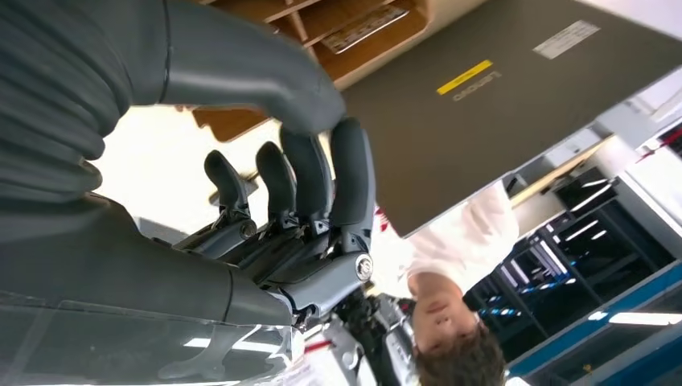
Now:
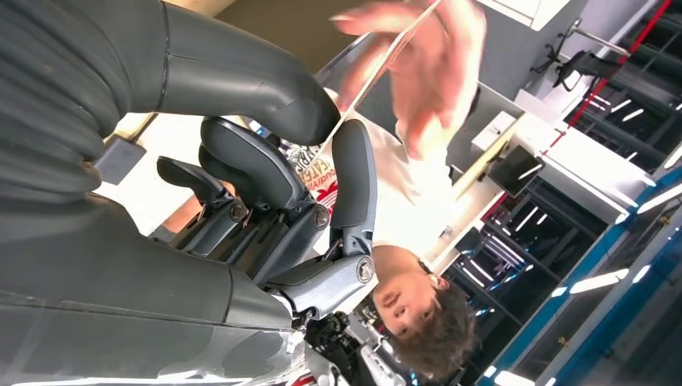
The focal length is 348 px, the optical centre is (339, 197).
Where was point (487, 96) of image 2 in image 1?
hidden
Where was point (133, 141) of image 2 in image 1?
[251, 182]
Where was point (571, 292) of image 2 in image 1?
[610, 320]
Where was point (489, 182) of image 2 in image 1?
[552, 198]
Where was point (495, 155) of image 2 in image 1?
[566, 172]
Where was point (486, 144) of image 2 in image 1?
[559, 161]
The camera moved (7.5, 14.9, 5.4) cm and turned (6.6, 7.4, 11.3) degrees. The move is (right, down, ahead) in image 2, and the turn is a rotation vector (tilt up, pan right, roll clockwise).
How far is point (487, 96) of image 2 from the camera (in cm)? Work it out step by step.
Same point in image 1: hidden, so can't triangulate
Depth by eye ≈ 273.9 cm
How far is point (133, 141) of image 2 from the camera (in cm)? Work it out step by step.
Same point in image 1: (251, 182)
Lens distortion: small
Without the rotation = (251, 182) rotated by (-6.6, -7.4, -11.3) degrees = (204, 245)
Shift in y = 245 − 141 = 104 px
Pixels from centre = 245 − 197 = 48 px
Depth = (focal length × move down − pixels from centre × move ahead) ÷ shift = (348 × 14.9 − 48 × 5.4) ÷ 104 = (5185.2 − 259.2) ÷ 104 = 4926 ÷ 104 = 47.4 cm
